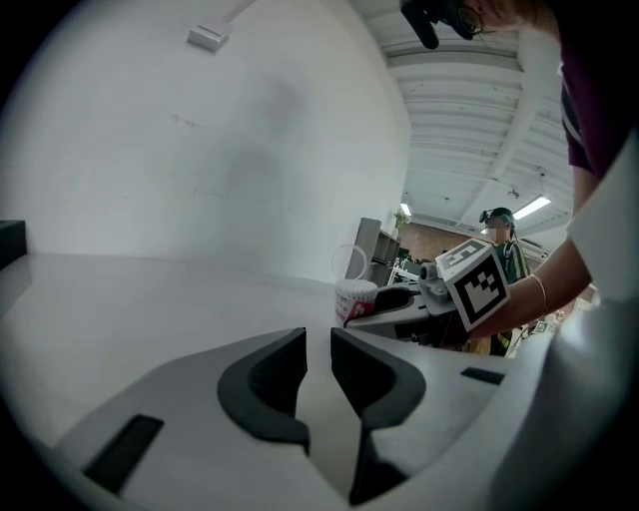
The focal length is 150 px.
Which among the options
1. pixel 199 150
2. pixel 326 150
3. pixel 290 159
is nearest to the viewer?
pixel 199 150

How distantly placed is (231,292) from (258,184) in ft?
1.03

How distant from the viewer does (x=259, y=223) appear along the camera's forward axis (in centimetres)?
43.6

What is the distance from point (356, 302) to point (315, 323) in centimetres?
9.1

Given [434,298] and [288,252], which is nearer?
[434,298]

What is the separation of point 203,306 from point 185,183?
11.18 inches

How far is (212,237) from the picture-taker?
34.2cm

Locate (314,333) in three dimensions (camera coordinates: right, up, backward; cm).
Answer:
(-0.6, -11.0, -20.3)

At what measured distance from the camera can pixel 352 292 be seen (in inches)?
6.82

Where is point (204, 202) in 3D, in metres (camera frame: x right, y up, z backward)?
(-0.275, 0.134, -0.302)

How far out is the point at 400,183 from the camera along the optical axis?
143.2 centimetres

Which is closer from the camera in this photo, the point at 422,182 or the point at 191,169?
the point at 191,169

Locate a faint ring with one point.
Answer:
(349,261)

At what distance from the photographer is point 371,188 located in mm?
927

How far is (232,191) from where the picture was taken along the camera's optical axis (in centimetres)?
34.5

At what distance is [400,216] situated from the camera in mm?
1302

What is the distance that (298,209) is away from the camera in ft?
1.75

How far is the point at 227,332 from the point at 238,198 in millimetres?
342
